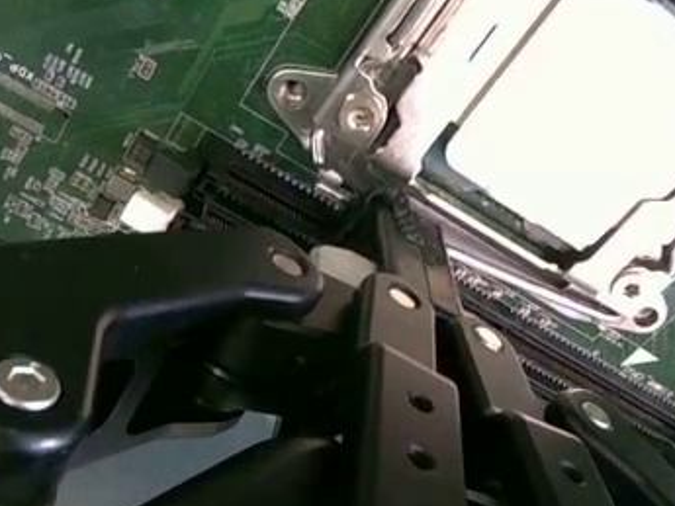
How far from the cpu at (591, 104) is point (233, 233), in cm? around 7.1 centimetres
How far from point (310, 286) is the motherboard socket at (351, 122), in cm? around 4.5 centimetres
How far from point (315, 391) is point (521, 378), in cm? around 3.3 centimetres
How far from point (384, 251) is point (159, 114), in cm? around 5.3 centimetres
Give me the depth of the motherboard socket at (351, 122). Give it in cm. around 14.6 centimetres
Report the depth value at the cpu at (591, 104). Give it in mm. around 142 millimetres
